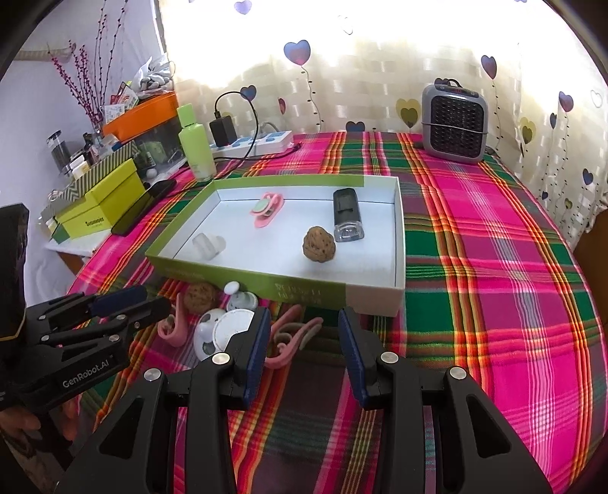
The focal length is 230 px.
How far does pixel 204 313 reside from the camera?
176mm

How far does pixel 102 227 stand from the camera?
0.371m

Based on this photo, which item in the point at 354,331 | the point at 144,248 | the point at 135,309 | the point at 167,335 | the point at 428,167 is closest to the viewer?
the point at 354,331

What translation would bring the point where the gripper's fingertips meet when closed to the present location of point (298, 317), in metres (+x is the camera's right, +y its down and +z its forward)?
(-0.004, 0.010, 0.041)

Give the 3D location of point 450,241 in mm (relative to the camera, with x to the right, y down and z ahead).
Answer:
(145, -13, 195)

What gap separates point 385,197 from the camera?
24.3 cm

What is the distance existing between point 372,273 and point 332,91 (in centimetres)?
46.3

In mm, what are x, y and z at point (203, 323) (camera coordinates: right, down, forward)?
(-69, 48, 148)

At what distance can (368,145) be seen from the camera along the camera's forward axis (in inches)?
15.60

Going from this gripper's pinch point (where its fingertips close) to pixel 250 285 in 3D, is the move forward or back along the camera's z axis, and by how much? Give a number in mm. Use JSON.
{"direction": "forward", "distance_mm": 45}

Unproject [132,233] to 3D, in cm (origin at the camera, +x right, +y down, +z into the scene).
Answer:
(-28.6, -3.5, 31.8)

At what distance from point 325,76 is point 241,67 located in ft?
0.725

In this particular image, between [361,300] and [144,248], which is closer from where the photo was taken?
[361,300]

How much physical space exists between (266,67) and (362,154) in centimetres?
34.7

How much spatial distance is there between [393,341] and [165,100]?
687 millimetres

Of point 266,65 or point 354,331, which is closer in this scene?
point 354,331

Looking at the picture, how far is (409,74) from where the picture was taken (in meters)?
0.362

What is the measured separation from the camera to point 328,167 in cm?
34.2

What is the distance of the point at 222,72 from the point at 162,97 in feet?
0.559

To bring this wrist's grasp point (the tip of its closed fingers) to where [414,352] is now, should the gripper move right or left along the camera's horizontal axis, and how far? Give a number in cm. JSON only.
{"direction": "right", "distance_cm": 7.4}

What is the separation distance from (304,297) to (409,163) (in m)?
0.292

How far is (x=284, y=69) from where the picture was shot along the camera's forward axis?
41.5 cm

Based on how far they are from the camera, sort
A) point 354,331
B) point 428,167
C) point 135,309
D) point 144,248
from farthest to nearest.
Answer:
point 428,167, point 144,248, point 135,309, point 354,331

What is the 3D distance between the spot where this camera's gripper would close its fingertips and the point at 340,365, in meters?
0.044

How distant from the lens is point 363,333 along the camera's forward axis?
0.304ft

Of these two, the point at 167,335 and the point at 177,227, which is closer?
the point at 167,335

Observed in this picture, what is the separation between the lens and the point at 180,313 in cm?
17.2
